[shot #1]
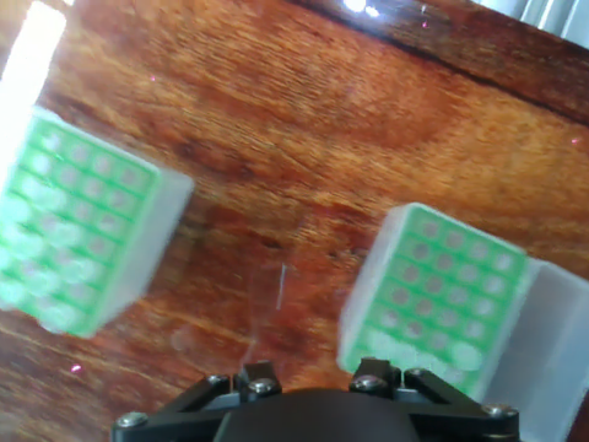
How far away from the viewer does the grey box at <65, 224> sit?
About 15 inches
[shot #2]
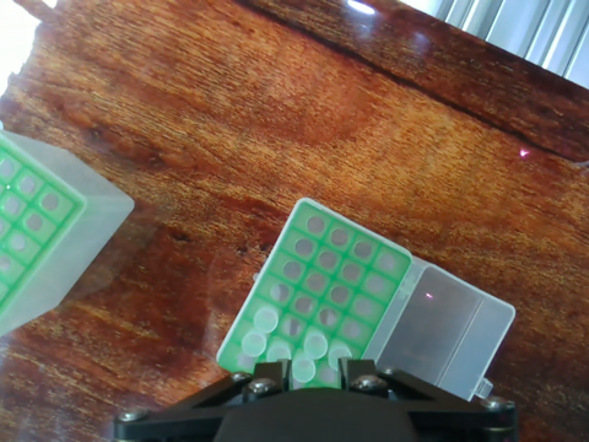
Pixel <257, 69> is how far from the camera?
About 19 inches
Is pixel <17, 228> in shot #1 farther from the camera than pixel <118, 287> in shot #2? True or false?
False
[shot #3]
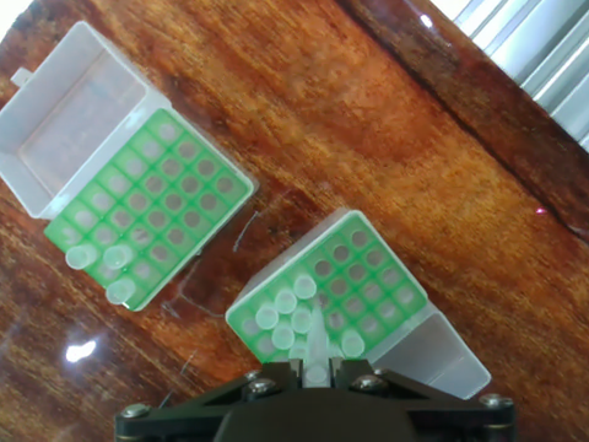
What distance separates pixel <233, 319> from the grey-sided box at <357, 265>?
About 4 inches
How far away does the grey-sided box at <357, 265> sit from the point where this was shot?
About 15 inches
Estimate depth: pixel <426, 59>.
About 20 inches
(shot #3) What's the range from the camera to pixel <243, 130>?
About 20 inches
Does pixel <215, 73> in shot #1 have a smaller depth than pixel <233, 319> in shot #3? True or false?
False
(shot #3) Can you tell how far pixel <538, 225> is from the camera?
About 20 inches
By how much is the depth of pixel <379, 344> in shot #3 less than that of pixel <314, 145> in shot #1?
4 inches
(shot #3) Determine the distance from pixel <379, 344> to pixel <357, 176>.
About 7 inches
